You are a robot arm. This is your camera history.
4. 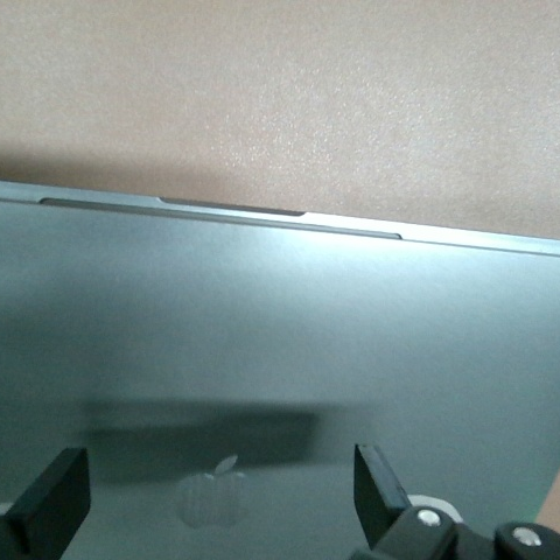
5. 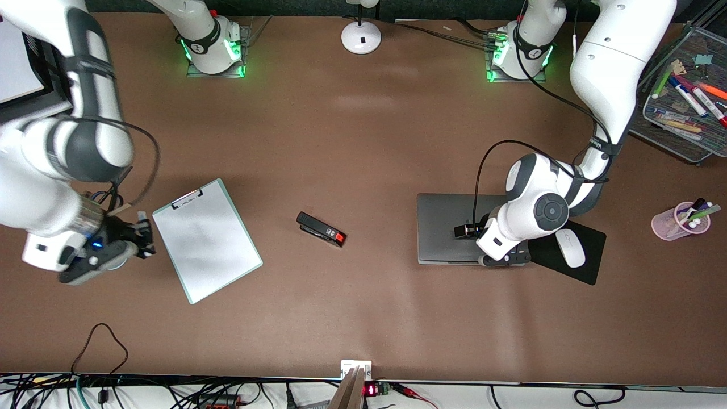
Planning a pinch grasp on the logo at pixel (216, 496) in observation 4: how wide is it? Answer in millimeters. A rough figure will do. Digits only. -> 32
